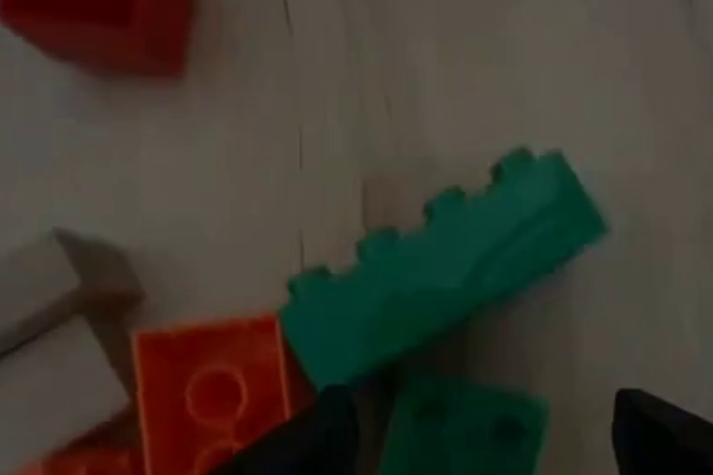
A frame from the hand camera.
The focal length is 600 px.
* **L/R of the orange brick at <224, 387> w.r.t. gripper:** Left
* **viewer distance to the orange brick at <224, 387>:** 13 cm
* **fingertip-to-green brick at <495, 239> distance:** 3 cm
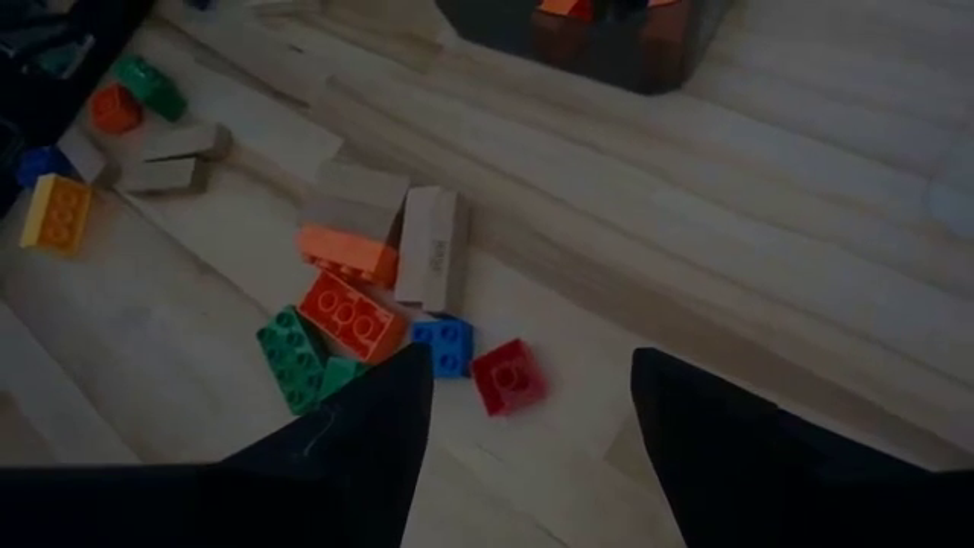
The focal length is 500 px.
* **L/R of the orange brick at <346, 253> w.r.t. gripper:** Left
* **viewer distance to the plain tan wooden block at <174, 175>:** 39 cm
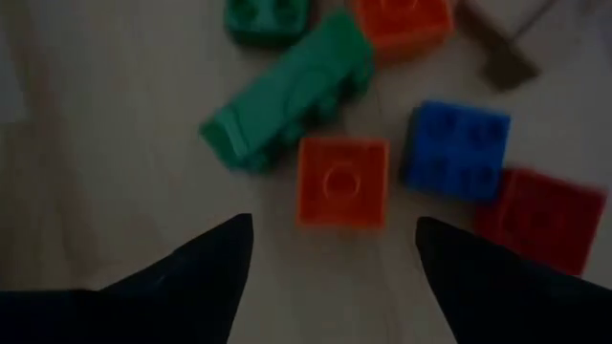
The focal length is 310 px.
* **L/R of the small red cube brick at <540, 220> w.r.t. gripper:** Right
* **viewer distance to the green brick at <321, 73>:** 11 cm
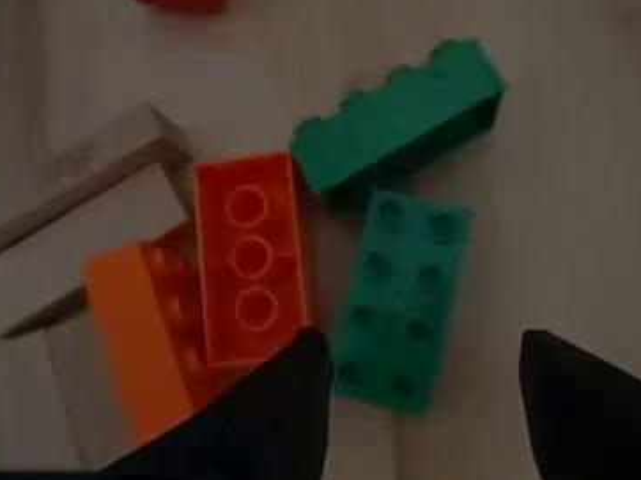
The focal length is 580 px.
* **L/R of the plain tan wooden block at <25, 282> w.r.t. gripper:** Left
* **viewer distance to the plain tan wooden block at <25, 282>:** 19 cm
